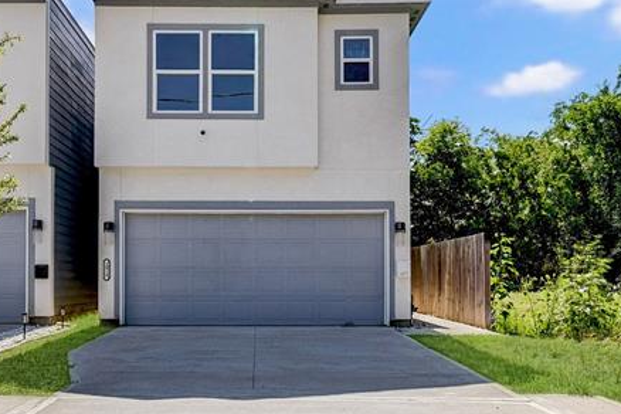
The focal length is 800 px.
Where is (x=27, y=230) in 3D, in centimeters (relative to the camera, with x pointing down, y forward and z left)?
(46, 1497, 546)

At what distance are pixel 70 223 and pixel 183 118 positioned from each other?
12.6 ft

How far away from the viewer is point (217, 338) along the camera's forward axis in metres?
12.8

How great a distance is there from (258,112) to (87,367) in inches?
272

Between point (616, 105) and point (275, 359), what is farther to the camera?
point (616, 105)

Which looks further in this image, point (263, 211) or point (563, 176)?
point (563, 176)

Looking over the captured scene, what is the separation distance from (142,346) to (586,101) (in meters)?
19.9

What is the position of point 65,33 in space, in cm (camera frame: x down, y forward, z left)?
(-363, 1680, 518)

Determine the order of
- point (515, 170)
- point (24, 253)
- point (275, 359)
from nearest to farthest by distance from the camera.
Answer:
point (275, 359) < point (24, 253) < point (515, 170)

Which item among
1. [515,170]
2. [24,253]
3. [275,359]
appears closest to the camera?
[275,359]

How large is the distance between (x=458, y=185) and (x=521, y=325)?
11.1 metres

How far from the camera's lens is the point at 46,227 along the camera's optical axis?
15.0 metres

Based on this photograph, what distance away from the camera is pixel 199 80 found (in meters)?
15.2

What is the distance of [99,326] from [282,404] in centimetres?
788

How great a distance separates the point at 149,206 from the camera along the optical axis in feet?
49.4

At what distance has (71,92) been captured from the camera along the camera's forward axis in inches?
674

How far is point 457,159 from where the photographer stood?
1005 inches

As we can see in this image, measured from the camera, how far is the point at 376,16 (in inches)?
626

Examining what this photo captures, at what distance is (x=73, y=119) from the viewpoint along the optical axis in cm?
1722

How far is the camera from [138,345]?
1181 cm

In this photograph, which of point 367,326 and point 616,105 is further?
point 616,105

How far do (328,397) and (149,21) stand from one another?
9.46 meters

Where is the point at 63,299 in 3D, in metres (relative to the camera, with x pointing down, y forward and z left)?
(1.92, 16.02, 5.13)
